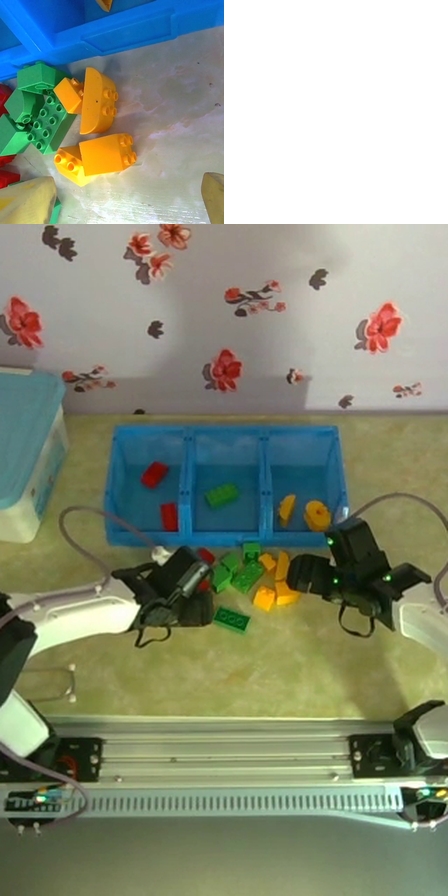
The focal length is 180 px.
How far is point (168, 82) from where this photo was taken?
17.1 cm

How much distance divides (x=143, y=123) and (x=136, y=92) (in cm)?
3.3

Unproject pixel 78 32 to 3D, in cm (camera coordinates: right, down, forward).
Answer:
(-2.7, -6.5, 15.0)

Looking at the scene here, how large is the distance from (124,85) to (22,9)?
106mm

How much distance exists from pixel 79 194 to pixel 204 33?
20.9 cm

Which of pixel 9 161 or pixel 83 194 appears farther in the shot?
pixel 9 161

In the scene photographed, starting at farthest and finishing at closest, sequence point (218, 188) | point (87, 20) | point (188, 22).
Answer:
point (87, 20) > point (188, 22) > point (218, 188)

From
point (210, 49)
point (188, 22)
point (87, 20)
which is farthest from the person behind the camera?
point (87, 20)

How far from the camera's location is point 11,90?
0.837ft

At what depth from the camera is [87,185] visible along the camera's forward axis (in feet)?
0.655

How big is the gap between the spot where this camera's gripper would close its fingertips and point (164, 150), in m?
0.086

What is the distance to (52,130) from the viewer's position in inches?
7.86

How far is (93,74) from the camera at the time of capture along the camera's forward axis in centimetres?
17.1

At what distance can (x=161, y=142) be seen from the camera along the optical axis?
17.0cm

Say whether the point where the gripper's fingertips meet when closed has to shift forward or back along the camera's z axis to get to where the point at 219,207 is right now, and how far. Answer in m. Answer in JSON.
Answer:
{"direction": "back", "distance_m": 0.019}

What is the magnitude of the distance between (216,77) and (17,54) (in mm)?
185

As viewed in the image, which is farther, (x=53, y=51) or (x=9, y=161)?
(x=9, y=161)

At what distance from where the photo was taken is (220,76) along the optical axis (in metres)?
0.153

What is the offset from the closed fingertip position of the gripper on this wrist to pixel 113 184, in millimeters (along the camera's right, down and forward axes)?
(-7, 39, 94)

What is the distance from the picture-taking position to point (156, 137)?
17.2 cm

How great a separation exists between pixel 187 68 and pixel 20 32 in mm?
147

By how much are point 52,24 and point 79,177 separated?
141 millimetres

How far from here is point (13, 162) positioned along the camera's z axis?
0.813 ft

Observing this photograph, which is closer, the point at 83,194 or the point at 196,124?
the point at 196,124

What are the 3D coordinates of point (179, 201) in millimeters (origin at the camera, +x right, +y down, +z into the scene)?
(61, 81, 159)

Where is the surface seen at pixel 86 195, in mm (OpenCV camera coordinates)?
(-27, 91, 199)

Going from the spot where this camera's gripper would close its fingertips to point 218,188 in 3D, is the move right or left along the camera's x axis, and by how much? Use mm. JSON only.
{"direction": "right", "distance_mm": 37}
